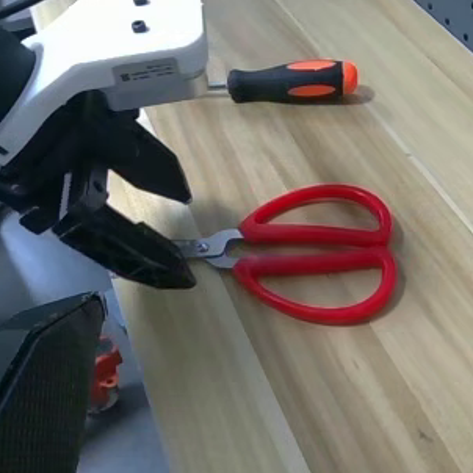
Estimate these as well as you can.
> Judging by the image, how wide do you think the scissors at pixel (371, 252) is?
Approximately 91 mm.
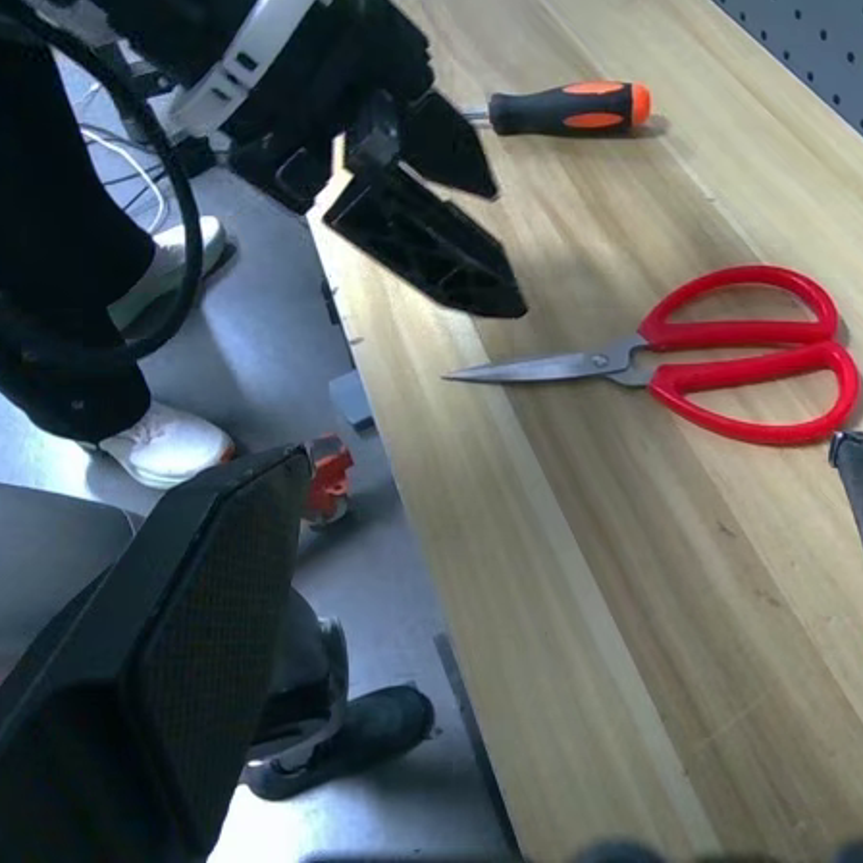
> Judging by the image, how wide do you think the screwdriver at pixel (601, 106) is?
Approximately 24 mm.
